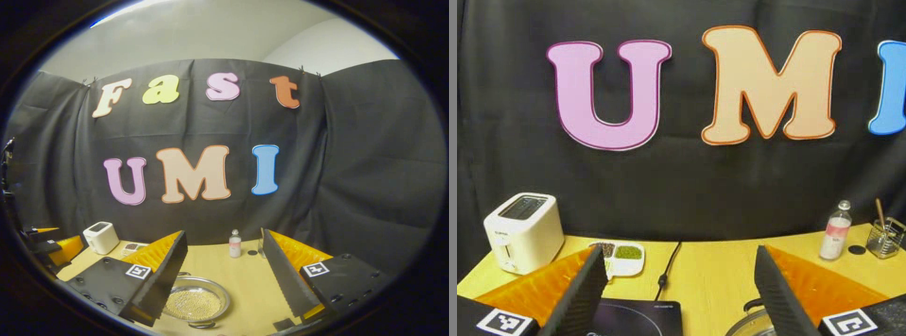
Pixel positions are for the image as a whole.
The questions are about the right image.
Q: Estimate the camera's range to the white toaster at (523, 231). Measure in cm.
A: 54.3
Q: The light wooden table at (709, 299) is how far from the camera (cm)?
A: 56.9
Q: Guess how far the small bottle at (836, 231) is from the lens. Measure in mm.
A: 628
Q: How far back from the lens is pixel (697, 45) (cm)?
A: 60.9
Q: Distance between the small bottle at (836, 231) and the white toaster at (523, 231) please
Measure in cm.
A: 67.8
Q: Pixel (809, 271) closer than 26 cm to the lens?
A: Yep
